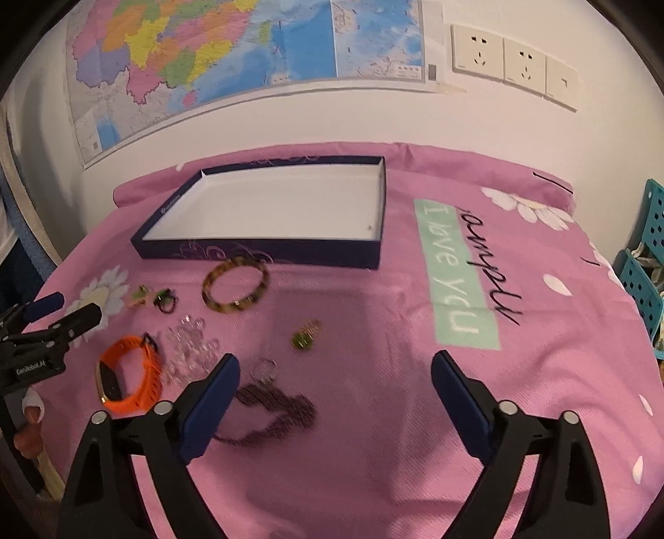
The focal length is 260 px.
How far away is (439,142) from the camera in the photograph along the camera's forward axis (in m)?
0.356

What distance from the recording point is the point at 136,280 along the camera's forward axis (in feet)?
0.769

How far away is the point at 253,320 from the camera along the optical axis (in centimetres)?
18.3

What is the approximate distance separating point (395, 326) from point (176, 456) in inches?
5.96

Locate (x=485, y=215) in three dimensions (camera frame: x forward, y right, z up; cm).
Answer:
(26.8, 18.8, 7.0)

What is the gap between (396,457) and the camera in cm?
10.4

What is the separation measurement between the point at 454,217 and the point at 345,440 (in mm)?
246

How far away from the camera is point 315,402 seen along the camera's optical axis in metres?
0.134

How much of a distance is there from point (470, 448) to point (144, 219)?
48.6 centimetres

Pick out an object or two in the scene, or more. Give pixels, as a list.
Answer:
- small green ring [305, 336]
- teal perforated basket [648, 273]
- purple bead bracelet [278, 408]
- silver ring [266, 369]
- clear bead bracelet [189, 348]
- tortoiseshell bangle [235, 288]

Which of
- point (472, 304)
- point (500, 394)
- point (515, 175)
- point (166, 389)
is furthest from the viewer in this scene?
point (515, 175)

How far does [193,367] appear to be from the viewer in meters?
0.154

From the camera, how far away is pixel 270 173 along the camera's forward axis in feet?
1.168

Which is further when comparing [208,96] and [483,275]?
[208,96]

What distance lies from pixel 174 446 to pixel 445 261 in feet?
0.754

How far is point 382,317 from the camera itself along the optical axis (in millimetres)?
176

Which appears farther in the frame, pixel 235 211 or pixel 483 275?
pixel 235 211

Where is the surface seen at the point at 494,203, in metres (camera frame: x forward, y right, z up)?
(0.290, 0.219, 0.093)
